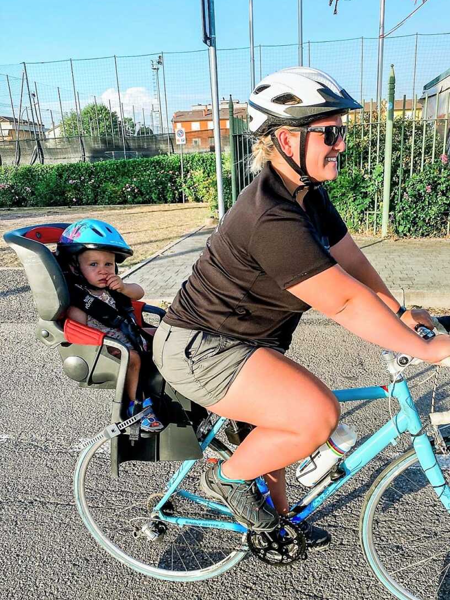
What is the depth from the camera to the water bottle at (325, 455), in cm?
195.1
